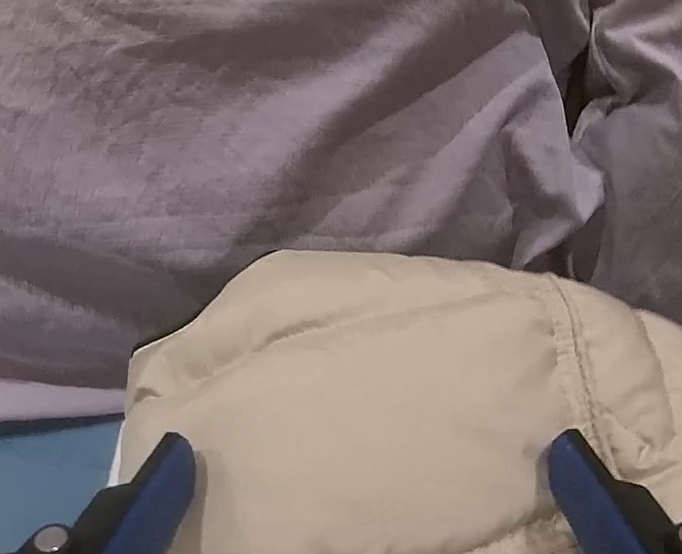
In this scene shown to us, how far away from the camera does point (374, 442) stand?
118 mm

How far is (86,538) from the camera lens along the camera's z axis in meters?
0.069

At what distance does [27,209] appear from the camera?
18.7 centimetres

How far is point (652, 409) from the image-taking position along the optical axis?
12.1cm

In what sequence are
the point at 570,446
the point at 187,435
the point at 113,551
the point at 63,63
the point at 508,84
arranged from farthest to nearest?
1. the point at 508,84
2. the point at 63,63
3. the point at 187,435
4. the point at 570,446
5. the point at 113,551

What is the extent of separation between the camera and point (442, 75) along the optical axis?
0.216 metres

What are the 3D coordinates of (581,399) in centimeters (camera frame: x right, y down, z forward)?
(6.9, 3.5, 12.3)

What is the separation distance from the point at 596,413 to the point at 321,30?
0.581 feet

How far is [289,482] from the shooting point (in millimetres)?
114

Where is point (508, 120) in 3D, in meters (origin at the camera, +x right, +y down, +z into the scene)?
(0.086, -0.083, 0.234)

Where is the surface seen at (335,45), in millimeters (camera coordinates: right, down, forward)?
(-4, -99, 190)

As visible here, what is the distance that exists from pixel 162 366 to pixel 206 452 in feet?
0.154

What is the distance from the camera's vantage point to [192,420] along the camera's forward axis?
0.137 metres

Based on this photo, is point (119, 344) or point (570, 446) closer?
point (570, 446)

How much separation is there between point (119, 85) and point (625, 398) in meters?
0.222

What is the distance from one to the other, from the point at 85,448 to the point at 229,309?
161mm

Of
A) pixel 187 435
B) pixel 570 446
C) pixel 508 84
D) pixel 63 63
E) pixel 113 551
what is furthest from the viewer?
pixel 508 84

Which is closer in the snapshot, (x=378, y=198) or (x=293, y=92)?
(x=293, y=92)

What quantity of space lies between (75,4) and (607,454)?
10.20 inches

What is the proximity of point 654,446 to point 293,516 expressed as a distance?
10.6cm

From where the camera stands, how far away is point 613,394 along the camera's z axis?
0.124m

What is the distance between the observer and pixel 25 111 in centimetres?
17.4

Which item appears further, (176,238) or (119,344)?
(119,344)
